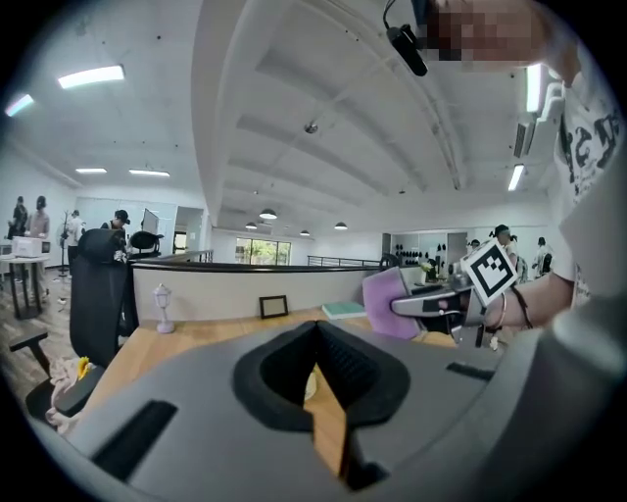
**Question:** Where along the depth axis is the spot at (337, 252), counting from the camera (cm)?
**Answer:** roughly 633.0 centimeters

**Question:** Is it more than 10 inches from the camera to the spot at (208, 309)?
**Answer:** yes

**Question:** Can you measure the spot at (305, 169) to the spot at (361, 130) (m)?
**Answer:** roughly 1.979 meters

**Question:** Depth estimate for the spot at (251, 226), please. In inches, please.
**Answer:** roughly 238.0 inches

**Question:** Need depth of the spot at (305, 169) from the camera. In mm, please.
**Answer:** roughly 3880 millimeters

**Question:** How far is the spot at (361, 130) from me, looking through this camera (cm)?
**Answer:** roughly 226.9 centimeters

